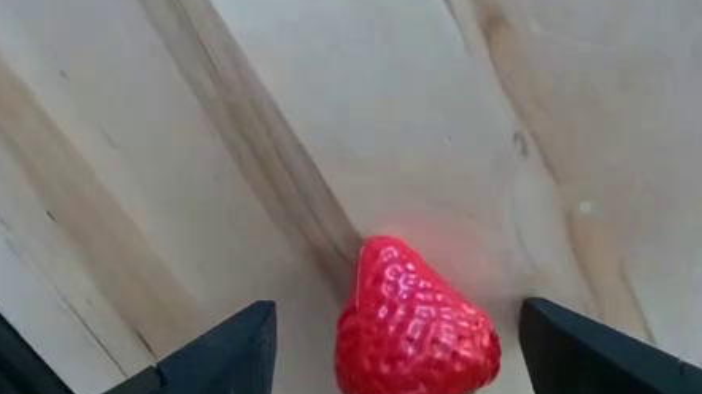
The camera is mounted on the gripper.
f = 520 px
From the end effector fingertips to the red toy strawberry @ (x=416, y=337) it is 2.2 cm.
